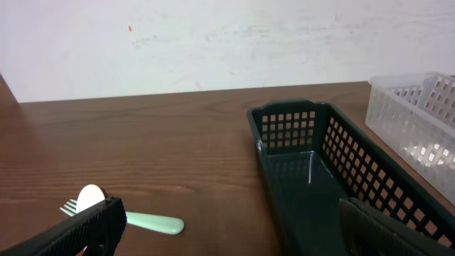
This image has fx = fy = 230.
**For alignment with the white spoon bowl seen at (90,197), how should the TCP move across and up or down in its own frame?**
left: 0.185m, down: 0.145m

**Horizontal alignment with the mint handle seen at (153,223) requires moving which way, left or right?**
left

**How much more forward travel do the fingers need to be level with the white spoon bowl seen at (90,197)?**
0.163m

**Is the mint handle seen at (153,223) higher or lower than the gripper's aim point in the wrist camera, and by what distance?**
down: 0.152m

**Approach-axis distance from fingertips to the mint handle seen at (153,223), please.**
0.127m

